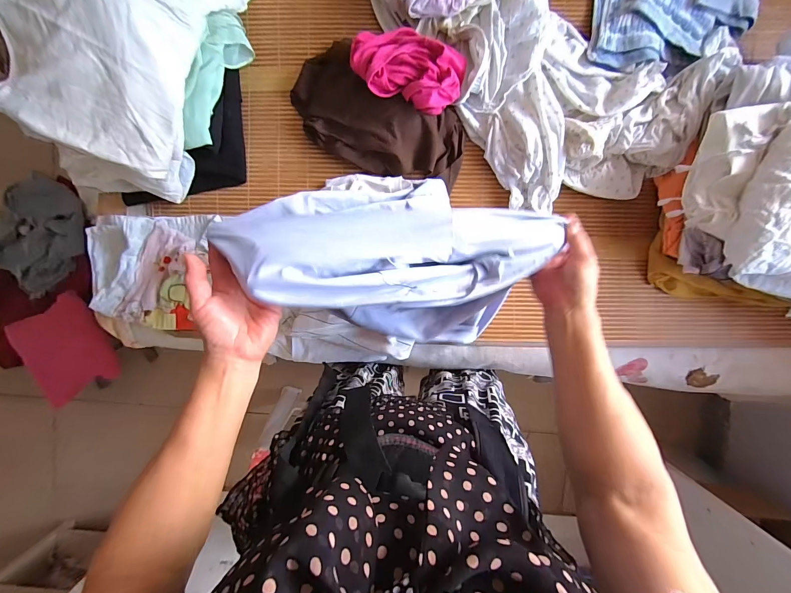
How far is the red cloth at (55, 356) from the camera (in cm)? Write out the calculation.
Endpoints: (59, 294), (111, 380)
True size ≈ 29.3 cm
Size in pixels = √((111 − 59)² + (380 − 294)²) = 100 px
Focal length ≈ 330 px
Depth = focal length × true size ÷ size in pixels = 330 × 29.3 ÷ 100 = 96.7 cm
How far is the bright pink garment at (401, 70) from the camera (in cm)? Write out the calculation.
Endpoints: (350, 45), (462, 85)
True size ≈ 18.8 cm
Size in pixels = √((462 − 350)² + (85 − 45)²) = 119 px
Depth = focal length × true size ÷ size in pixels = 330 × 18.8 ÷ 119 = 52.1 cm
